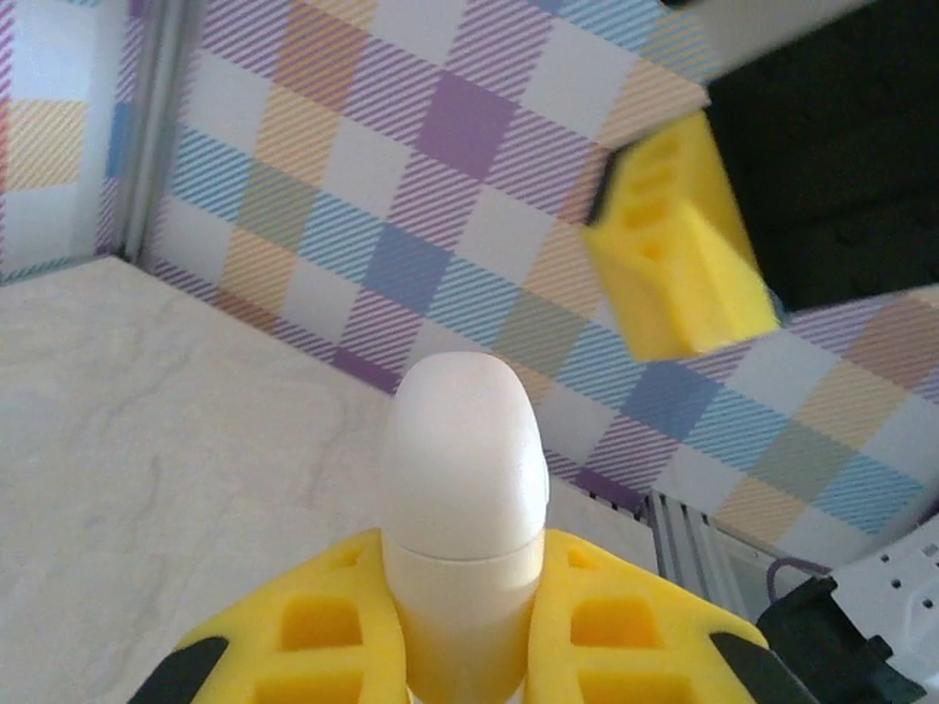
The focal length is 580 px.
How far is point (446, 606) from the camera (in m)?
0.066
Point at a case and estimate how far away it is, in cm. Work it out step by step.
Pixel: (458, 486)
Edge pixels: (383, 526), (543, 530)
Size in pixels = sqrt((543 - 383)^2 + (530 - 526)^2) = 160 px
Real size ≈ 1.9 cm
Distance = focal length * real size / size in pixels = 580 * 1.9 / 160 = 6.9 cm
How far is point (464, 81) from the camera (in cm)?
60.3
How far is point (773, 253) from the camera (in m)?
0.152
